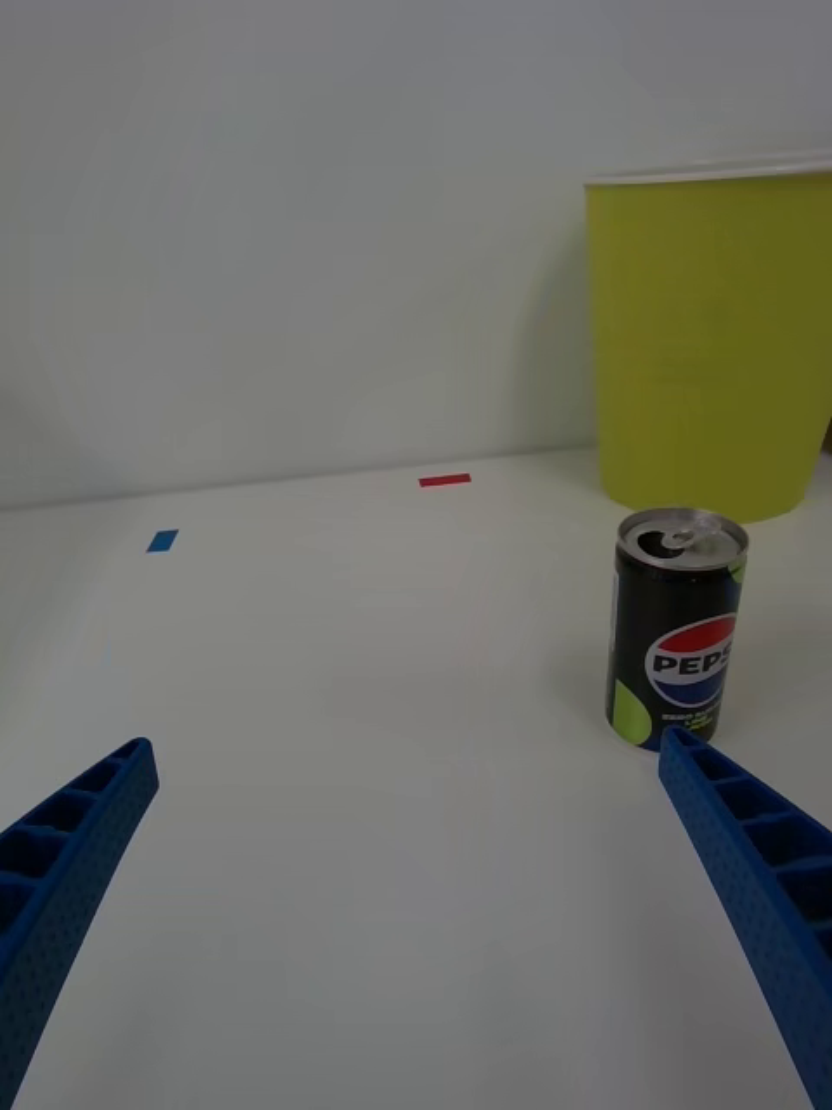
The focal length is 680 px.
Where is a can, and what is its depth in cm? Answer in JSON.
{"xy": [675, 592], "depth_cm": 27.0}
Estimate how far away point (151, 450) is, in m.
0.642
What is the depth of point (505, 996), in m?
0.225
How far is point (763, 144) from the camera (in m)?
0.530
